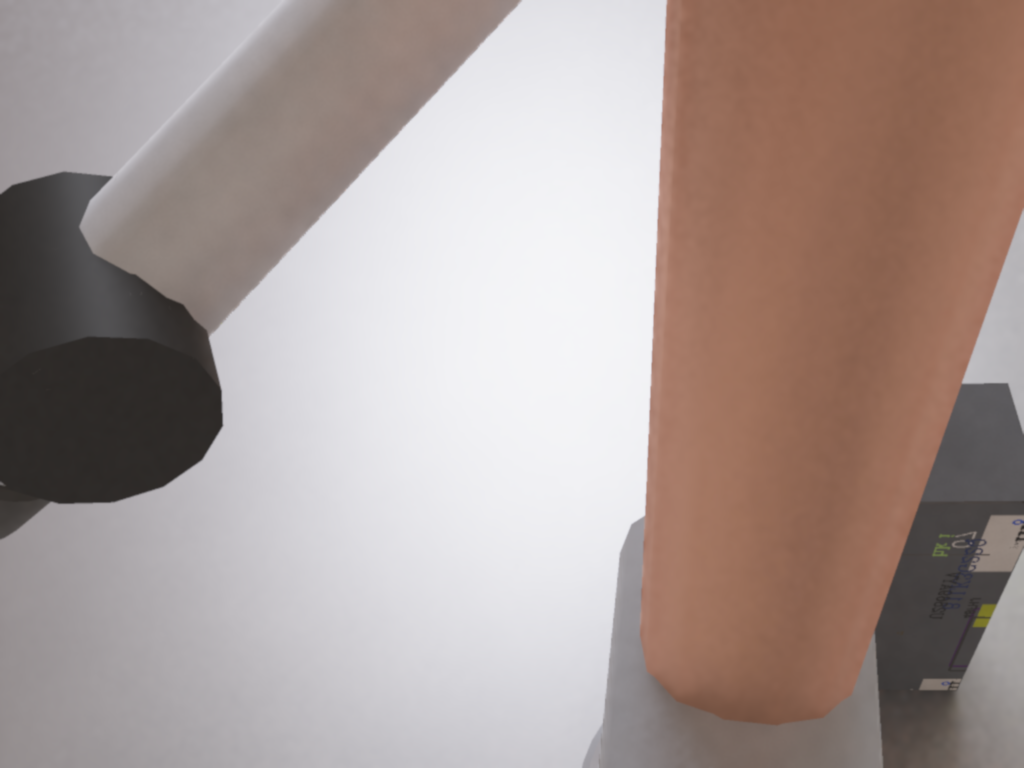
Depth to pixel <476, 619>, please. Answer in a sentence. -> It's roughly 0.646 m from the lens.
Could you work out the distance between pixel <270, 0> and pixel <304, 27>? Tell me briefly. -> Roughly 0.822 m.
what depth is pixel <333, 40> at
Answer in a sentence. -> Pixel <333, 40> sits about 0.326 m away.
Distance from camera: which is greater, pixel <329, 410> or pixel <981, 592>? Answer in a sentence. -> I'd go with pixel <329, 410>.
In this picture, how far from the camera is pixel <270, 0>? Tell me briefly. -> Maybe 1.089 m.
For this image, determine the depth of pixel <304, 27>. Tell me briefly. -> Maybe 0.327 m.
